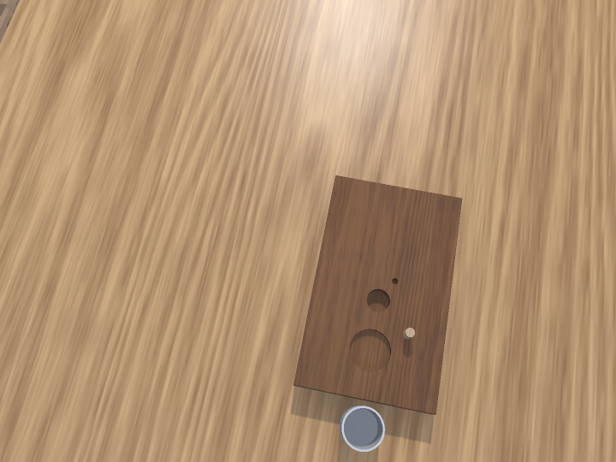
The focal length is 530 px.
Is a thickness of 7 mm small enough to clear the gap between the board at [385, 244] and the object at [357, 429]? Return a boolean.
False
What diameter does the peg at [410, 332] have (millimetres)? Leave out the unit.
7
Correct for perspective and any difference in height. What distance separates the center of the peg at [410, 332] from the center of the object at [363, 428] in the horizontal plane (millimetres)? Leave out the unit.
76
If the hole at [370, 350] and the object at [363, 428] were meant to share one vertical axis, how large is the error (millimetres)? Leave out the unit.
56
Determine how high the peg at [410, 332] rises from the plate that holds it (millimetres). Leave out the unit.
13
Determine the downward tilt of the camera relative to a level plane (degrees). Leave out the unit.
73
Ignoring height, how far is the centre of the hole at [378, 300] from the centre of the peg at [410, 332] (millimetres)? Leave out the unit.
33
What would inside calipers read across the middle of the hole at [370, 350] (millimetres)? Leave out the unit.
31
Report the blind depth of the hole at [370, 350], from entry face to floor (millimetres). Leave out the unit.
5
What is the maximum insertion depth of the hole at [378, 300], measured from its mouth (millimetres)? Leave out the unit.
9
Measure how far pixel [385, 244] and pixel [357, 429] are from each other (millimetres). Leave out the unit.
143
